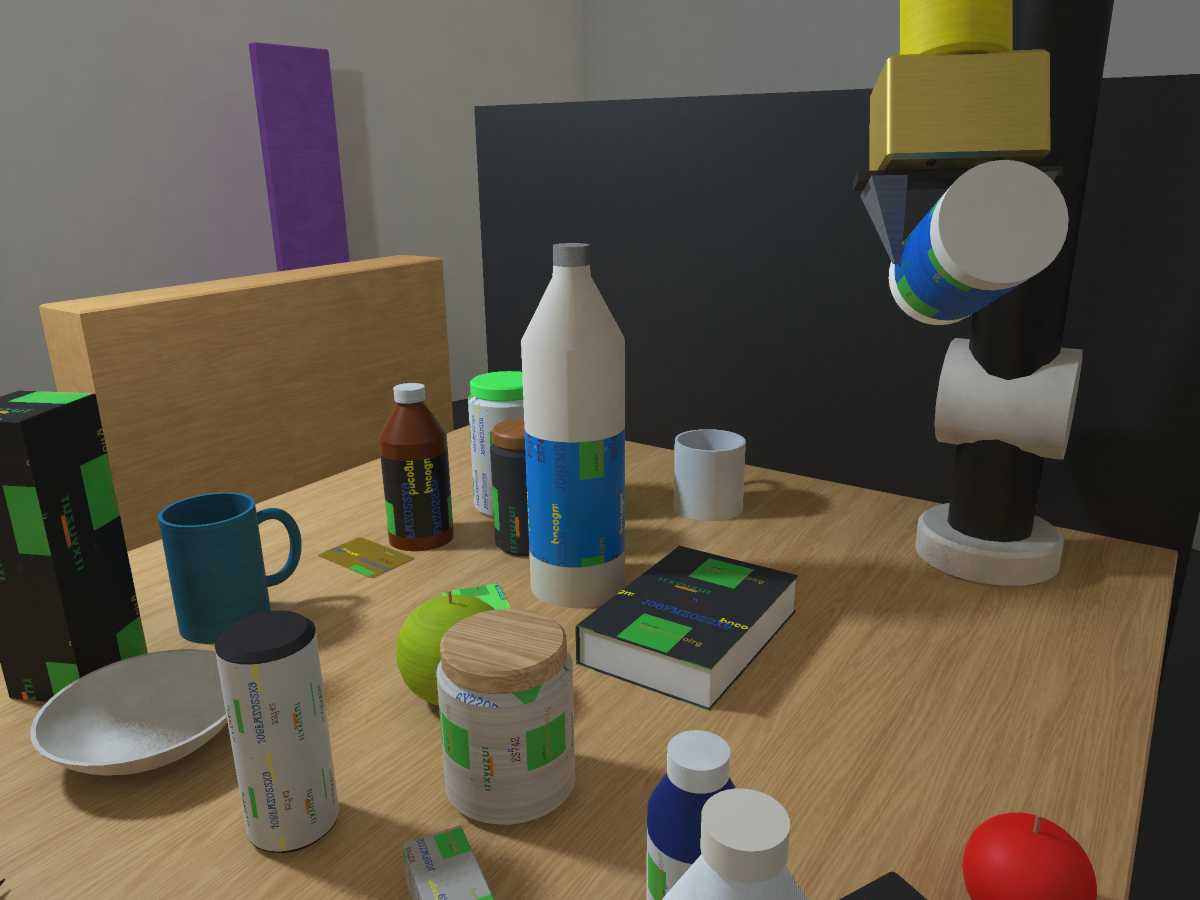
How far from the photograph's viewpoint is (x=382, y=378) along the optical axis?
77.33 inches

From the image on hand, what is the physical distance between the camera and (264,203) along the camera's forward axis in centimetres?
358.6

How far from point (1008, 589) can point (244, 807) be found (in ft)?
2.15

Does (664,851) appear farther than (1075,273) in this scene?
No

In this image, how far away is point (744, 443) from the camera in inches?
37.89

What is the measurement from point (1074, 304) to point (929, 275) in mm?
533

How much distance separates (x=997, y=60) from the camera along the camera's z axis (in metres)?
0.46

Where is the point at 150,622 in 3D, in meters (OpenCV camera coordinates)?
(-0.391, 0.150, 0.770)

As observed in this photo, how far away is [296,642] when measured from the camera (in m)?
0.48

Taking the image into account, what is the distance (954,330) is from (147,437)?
4.301ft

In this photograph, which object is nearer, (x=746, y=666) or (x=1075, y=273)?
(x=746, y=666)

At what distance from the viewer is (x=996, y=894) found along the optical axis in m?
0.44

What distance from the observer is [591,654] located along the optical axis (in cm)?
69.2

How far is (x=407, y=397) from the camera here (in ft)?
2.85

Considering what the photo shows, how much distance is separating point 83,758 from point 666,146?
863 millimetres

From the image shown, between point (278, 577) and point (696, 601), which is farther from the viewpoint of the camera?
point (278, 577)

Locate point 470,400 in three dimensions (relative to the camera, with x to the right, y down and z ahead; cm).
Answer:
(-13.9, -5.3, 95.1)
